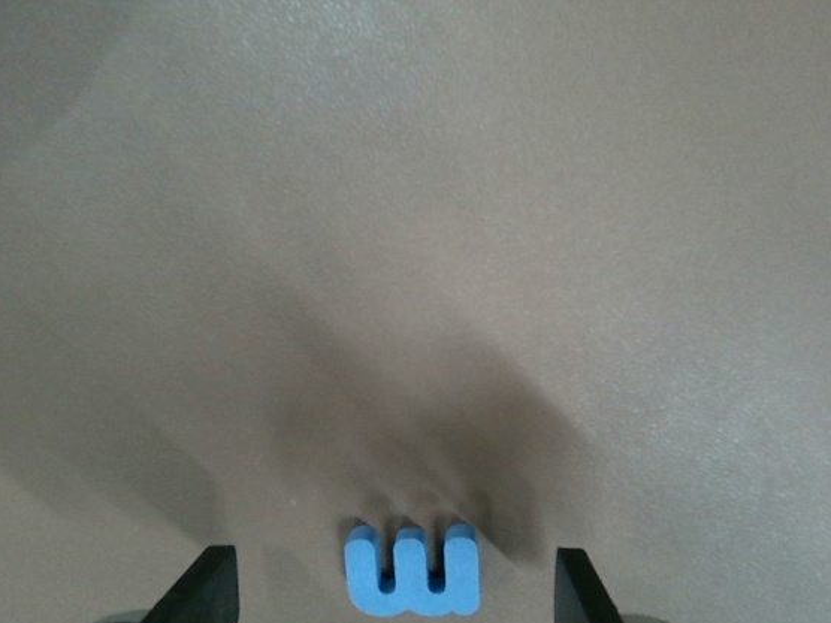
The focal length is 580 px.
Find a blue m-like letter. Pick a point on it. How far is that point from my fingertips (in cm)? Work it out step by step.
Where the fingertips would meet: pixel (395, 583), depth ~ 16.4 cm
Blue m-like letter: pixel (416, 590), depth ~ 15.8 cm
Forward = object depth - fingertip depth = 15.8 - 16.4 = -0.6 cm
Right of the fingertips ~ 0.6 cm
Down from the fingertips ~ 0.0 cm
Straight-line distance = sqrt(forward**2 + right**2 + down**2) = sqrt((-0.6)**2 + 0.6**2 + 0.0**2) = 0.8 cm
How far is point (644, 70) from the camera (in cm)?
13.4
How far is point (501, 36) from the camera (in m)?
0.134
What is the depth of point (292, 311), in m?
0.150
